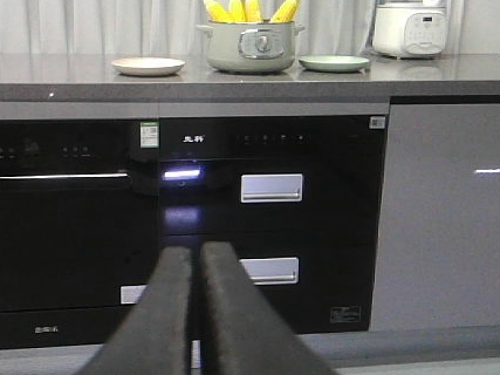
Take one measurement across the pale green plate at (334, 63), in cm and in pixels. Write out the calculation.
True span ≈ 18.4 cm
Opposite edges: (300, 62), (369, 65)
Apparent span = √((369 − 300)² + (65 − 62)²) = 69 px
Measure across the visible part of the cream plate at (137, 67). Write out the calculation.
True span ≈ 17.6 cm
Opposite edges: (112, 67), (182, 67)
Apparent span = 182 − 112 = 70 px
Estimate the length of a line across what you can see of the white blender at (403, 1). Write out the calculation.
True span ≈ 22.3 cm
Opposite edges: (378, 0), (447, 4)
Apparent span = √((447 − 378)² + (4 − 0)²) = 69 px
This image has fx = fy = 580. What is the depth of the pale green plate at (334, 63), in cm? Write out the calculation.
Depth = focal length × true span ÷ apparent span = 580 × 18.4 ÷ 69 = 154.7 cm
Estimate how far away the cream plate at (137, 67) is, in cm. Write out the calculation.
Depth = focal length × true span ÷ apparent span = 580 × 17.6 ÷ 70 = 145.8 cm
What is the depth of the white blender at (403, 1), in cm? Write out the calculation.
Depth = focal length × true span ÷ apparent span = 580 × 22.3 ÷ 69 = 187.4 cm
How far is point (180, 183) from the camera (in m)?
1.462
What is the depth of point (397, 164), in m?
1.518
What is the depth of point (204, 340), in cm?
11.1
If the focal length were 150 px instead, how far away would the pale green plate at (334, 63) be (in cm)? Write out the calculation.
Depth = focal length × true span ÷ apparent span = 150 × 18.4 ÷ 69 = 40.0 cm
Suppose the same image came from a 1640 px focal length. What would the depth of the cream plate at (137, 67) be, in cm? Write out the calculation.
Depth = focal length × true span ÷ apparent span = 1640 × 17.6 ÷ 70 = 412.3 cm
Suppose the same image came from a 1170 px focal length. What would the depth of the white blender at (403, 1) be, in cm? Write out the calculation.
Depth = focal length × true span ÷ apparent span = 1170 × 22.3 ÷ 69 = 378.1 cm
